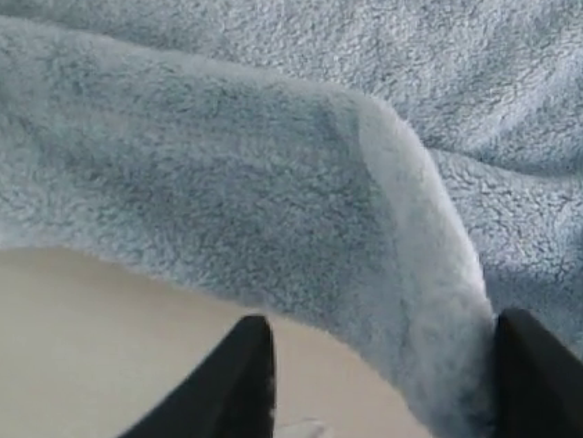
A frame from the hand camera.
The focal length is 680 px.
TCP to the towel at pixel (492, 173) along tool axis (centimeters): 9.8
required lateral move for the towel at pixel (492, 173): right
